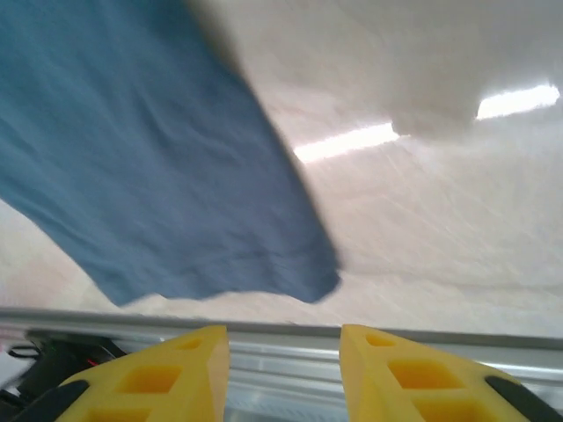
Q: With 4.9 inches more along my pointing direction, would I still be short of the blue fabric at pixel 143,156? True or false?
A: False
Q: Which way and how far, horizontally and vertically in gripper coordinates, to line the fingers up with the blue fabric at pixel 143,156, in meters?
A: 0.066 meters left, 0.024 meters up
